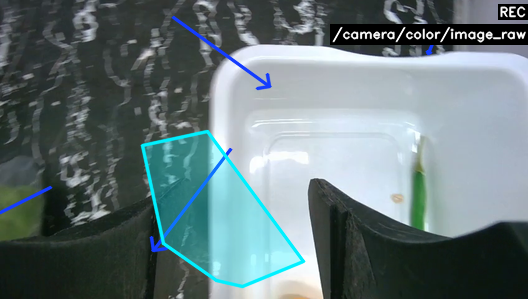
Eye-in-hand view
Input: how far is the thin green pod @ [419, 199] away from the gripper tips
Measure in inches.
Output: 12.5 inches
